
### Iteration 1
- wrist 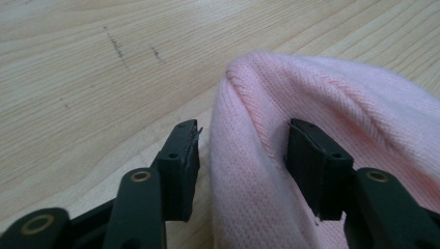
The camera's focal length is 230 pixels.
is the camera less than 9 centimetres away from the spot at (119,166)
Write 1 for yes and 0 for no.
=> 0

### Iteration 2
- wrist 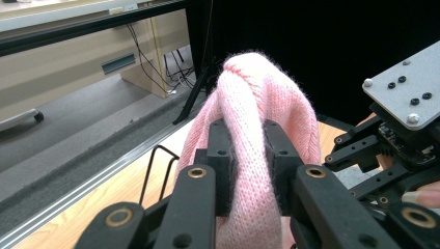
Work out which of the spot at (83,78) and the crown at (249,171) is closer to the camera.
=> the crown at (249,171)
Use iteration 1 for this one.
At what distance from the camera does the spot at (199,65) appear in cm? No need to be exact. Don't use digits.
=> fifteen centimetres
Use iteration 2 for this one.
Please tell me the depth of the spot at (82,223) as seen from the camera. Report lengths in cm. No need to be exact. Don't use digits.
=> thirty-five centimetres

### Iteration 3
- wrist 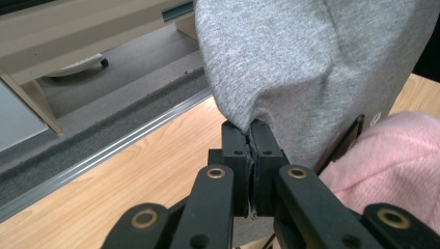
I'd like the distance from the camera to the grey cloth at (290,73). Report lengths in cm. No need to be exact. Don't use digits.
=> eleven centimetres

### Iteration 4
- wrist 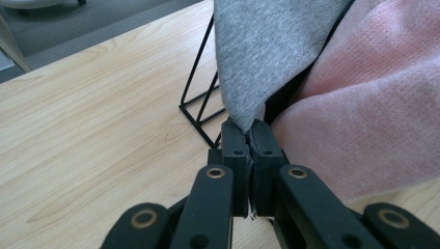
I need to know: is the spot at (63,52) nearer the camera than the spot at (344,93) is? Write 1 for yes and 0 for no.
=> 0
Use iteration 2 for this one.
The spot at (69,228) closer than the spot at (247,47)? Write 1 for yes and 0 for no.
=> 1
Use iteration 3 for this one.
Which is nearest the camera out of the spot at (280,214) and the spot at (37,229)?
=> the spot at (280,214)
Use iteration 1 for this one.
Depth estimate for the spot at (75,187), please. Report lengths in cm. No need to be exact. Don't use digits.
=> twelve centimetres
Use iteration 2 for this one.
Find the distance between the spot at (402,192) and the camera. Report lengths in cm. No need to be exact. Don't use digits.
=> seventeen centimetres
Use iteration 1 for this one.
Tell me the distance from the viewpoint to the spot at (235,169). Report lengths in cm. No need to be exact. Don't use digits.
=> eight centimetres
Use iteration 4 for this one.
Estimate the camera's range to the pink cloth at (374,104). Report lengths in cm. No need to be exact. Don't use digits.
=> eight centimetres
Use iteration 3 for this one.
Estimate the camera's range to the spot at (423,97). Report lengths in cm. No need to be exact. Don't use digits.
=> forty-one centimetres
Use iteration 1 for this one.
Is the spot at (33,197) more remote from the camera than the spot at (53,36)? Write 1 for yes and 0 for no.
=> 0
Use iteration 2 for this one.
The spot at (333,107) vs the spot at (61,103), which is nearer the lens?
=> the spot at (333,107)
